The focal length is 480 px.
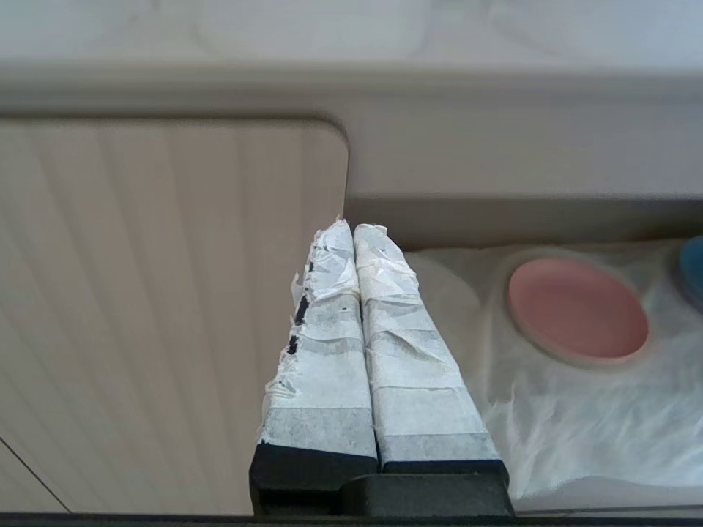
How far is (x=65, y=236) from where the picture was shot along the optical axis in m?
0.347

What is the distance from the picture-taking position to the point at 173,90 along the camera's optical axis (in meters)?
0.291

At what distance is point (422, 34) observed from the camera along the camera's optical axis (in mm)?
322

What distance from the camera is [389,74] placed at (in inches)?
11.76

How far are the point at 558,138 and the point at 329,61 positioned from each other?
6.80 inches

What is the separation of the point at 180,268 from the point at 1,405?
0.314 metres

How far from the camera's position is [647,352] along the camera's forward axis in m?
0.691

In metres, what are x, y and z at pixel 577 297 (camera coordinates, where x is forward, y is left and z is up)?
(0.749, -0.340, -0.052)

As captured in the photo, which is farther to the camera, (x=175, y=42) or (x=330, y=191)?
(x=330, y=191)

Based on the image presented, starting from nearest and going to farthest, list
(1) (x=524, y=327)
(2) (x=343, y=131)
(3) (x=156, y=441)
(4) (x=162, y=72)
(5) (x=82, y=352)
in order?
(4) (x=162, y=72) < (2) (x=343, y=131) < (5) (x=82, y=352) < (3) (x=156, y=441) < (1) (x=524, y=327)

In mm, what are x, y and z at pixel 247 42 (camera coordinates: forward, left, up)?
(292, 64, 137)

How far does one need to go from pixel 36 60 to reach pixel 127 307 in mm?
211

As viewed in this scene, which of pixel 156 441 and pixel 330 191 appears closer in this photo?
pixel 330 191

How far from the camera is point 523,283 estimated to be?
0.746 meters

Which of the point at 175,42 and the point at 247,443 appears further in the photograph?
the point at 247,443

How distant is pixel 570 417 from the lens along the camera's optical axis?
66.7 cm

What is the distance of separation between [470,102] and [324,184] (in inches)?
4.35

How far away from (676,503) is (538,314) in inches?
22.84

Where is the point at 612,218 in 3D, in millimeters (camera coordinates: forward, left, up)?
(872, -455, 79)

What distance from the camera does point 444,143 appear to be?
1.124 feet

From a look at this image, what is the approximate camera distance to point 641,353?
0.685 m

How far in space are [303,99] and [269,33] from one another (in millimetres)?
47

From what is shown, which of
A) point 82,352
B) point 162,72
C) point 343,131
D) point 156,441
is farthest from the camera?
point 156,441
